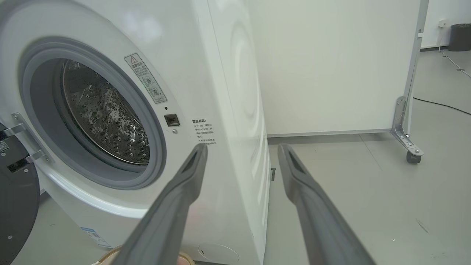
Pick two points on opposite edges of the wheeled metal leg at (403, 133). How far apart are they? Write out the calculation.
Physical span ≈ 25.8 cm
Endpoints: (395, 105), (413, 163)
Span in pixels = √((413 - 395)² + (163 - 105)²) = 61 px
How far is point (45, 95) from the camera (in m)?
0.386
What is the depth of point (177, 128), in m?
0.314
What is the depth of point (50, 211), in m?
0.941
